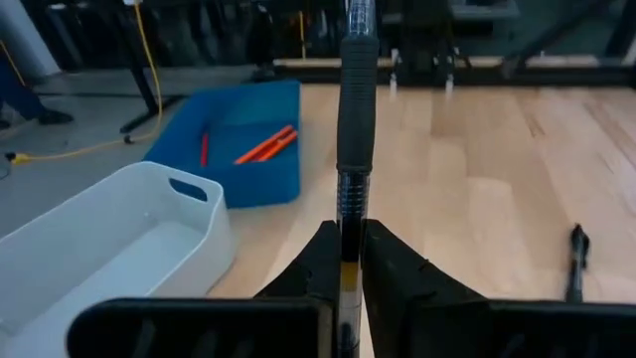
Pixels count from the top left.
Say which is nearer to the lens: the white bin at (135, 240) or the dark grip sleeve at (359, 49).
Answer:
dark grip sleeve
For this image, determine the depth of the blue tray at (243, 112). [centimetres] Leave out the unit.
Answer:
56.9
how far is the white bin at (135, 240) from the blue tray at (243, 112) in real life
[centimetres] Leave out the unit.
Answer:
29.1
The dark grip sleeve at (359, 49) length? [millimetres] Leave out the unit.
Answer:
37
